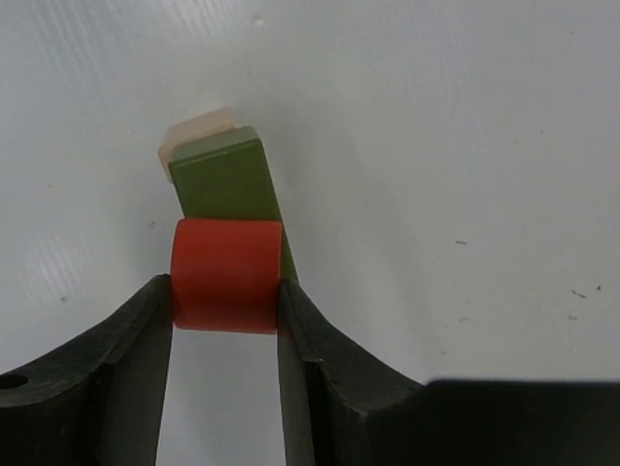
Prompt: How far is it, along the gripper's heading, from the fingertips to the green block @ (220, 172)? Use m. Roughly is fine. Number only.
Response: 0.03

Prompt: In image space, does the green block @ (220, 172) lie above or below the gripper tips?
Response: above

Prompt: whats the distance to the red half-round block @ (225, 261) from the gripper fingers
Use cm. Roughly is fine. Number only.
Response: 1

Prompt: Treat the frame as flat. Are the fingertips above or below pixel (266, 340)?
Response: above

